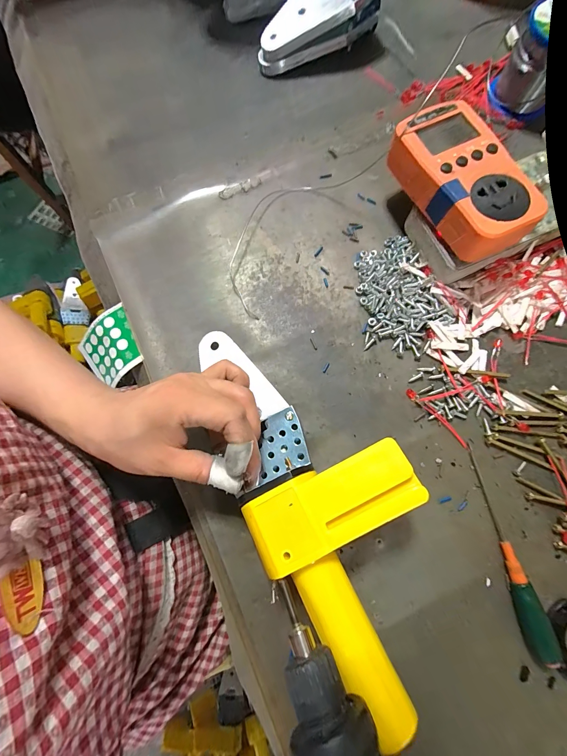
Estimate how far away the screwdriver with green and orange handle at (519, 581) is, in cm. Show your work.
Endpoints: (467, 444), (560, 672)
True size ≈ 18.2 cm
Size in pixels = sqrt((560 - 467)^2 + (672 - 444)^2) = 246 px
Focal length ≈ 300 px
Depth = focal length * true size / size in pixels = 300 * 18.2 / 246 = 22.2 cm
